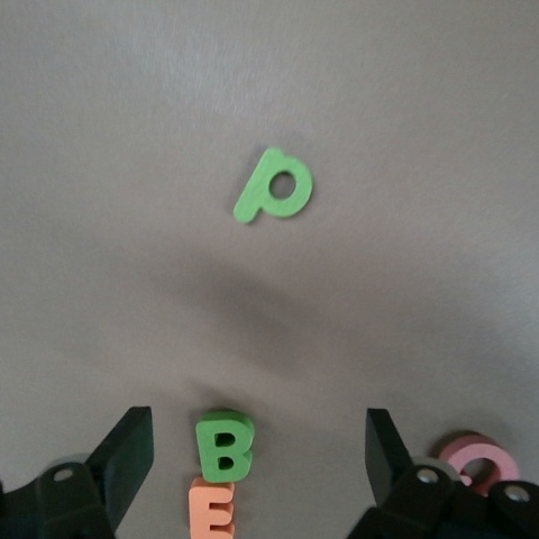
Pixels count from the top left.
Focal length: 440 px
**Question:** How far away along the pointing direction is the green letter at <257, 197> from the gripper fingertips? [m] Number only.
**Answer:** 0.020

**Question:** What horizontal-and-vertical displacement aligns the gripper with the green letter at <257, 197>? [m]
**Answer:** left: 0.001; up: 0.092

